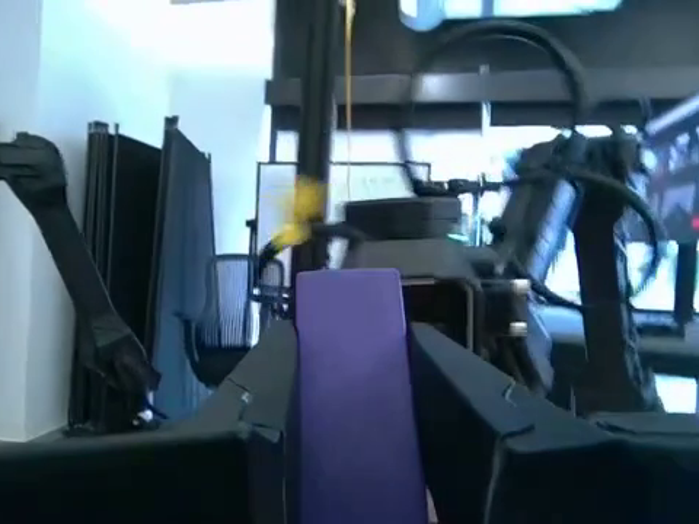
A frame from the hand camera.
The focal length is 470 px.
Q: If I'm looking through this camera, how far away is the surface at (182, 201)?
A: Roughly 2.55 metres.
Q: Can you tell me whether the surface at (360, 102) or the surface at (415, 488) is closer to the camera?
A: The surface at (415, 488).
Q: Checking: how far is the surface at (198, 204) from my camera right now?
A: Roughly 2.72 metres.
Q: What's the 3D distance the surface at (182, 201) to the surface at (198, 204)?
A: Roughly 0.17 metres.
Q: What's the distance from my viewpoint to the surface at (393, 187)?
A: Roughly 3.21 metres.
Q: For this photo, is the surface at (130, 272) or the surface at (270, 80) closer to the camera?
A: The surface at (130, 272).
